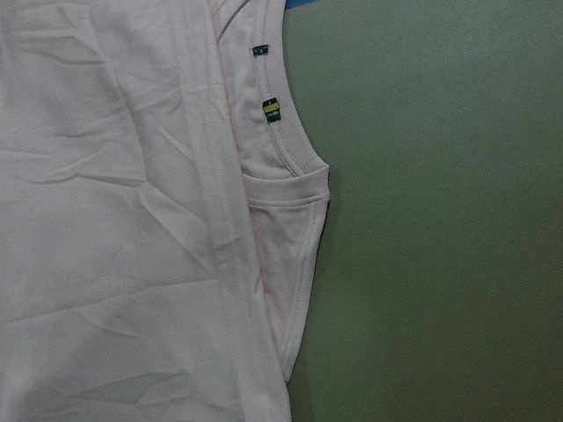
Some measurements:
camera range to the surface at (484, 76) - 27cm.
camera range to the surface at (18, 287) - 37cm.
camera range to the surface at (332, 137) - 29cm.
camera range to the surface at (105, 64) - 36cm.
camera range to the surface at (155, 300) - 32cm.
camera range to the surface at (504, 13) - 26cm.
